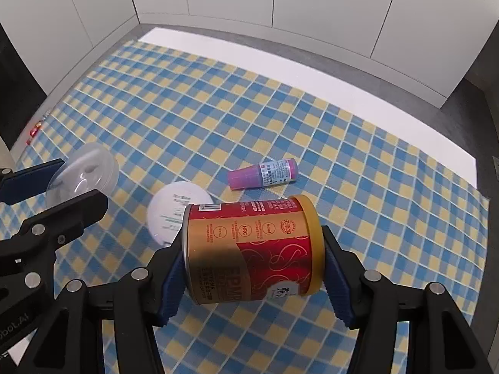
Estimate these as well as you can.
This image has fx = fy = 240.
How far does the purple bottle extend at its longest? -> approx. 6cm
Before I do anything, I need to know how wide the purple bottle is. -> approx. 2cm
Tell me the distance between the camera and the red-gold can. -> approx. 9cm
